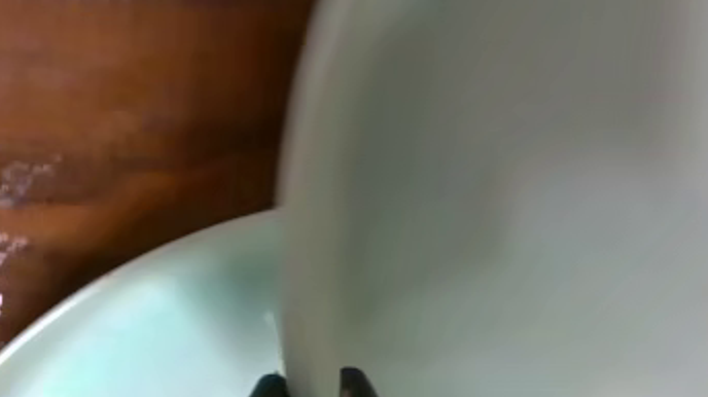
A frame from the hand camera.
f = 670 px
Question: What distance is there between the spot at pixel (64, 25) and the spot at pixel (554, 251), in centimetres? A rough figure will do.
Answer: 11

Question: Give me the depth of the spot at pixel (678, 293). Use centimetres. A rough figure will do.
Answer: 15

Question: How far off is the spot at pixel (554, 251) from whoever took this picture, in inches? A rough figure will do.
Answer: 6

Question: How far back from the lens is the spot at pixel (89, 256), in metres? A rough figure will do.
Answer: 0.12

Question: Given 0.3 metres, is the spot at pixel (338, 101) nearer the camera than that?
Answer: Yes

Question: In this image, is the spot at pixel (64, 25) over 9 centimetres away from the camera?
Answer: Yes

